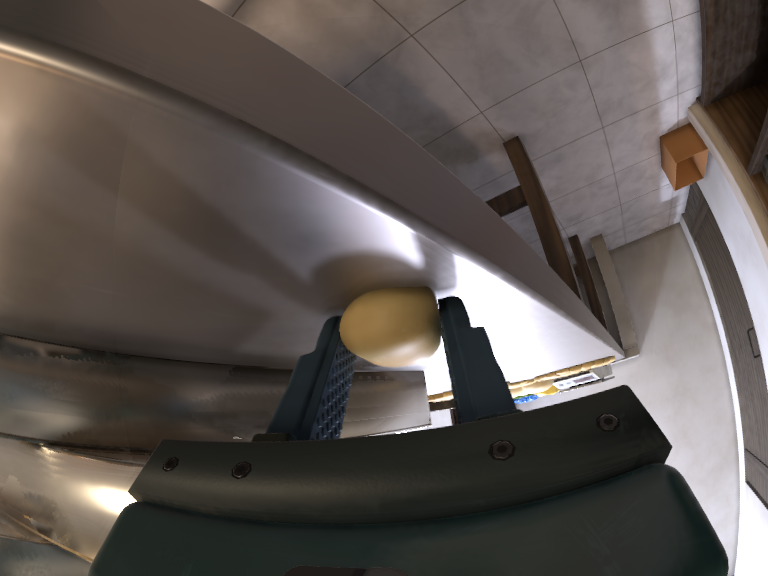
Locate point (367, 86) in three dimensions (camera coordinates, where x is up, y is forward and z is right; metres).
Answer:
(0.605, 0.919, -0.050)

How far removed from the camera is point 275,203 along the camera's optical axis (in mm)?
72

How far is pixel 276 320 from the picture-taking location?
15.0 centimetres

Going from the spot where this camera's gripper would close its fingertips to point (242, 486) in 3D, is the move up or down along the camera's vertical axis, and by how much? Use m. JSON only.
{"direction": "down", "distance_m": 0.021}

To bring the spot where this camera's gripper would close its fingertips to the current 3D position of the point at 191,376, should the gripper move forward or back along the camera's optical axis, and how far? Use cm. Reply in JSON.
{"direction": "forward", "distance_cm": 5.8}

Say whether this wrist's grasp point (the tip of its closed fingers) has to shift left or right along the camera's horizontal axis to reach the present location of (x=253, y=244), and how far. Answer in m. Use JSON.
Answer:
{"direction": "left", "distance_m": 0.040}

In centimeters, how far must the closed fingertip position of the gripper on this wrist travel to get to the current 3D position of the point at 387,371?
20.5

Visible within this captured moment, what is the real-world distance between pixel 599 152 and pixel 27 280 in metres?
1.724

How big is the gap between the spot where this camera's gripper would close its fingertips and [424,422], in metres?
0.244

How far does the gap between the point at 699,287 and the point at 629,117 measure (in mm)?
1665

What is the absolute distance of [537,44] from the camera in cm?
78.2

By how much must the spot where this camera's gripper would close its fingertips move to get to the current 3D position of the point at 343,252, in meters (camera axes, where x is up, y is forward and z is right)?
(0.027, -0.053, -0.017)

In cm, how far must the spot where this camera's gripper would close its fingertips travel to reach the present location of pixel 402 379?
21.9

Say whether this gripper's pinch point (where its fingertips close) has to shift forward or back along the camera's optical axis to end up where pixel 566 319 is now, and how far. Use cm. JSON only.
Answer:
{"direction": "forward", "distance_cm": 8.9}

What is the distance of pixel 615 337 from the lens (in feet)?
7.212

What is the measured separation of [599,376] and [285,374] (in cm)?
189.8

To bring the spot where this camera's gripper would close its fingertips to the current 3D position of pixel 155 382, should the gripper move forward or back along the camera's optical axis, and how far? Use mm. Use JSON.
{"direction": "forward", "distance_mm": 38}

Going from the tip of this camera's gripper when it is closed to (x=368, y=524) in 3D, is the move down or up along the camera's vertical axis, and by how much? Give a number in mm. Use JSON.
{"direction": "down", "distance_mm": 21}

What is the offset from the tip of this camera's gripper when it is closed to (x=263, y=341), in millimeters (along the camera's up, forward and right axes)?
(-13, 30, -72)

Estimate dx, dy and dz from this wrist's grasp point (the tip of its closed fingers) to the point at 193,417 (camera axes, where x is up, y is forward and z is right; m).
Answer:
(-0.071, 0.048, -0.135)
